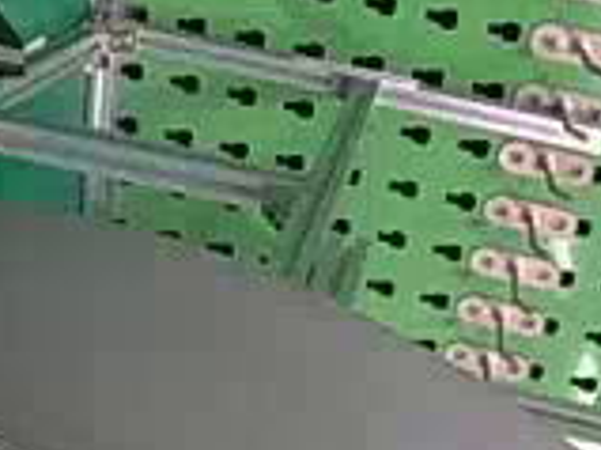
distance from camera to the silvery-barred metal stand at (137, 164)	20 inches
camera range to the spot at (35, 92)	23 inches
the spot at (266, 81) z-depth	26 inches
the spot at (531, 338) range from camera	28 inches
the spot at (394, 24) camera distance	25 inches
